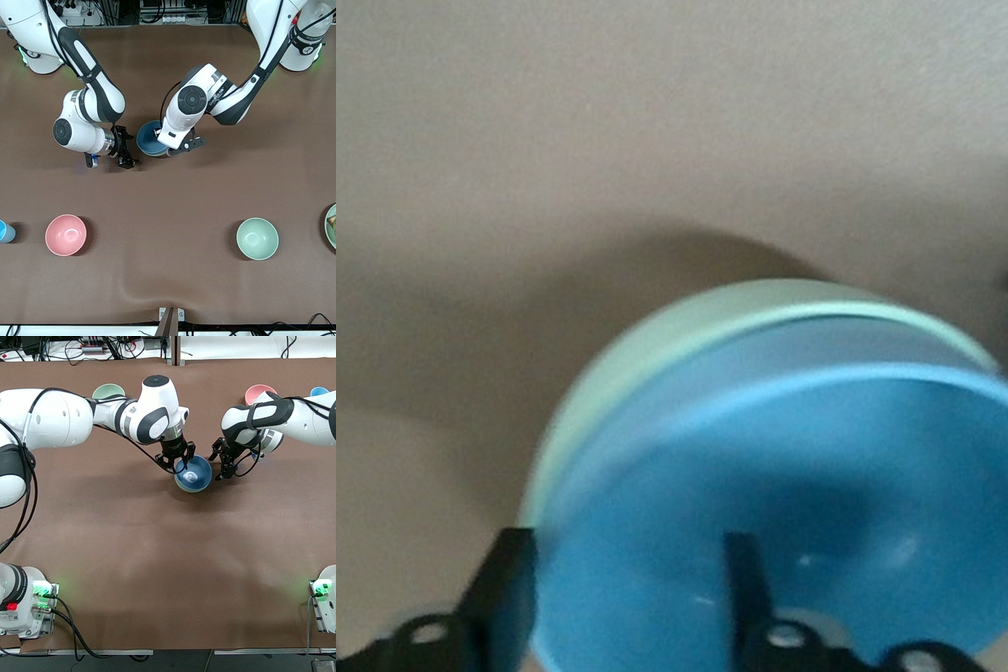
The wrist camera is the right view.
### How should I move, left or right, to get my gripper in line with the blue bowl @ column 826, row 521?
Right

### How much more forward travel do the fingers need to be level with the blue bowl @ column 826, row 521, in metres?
0.054 metres

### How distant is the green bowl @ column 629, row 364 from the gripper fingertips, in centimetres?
5.1 centimetres

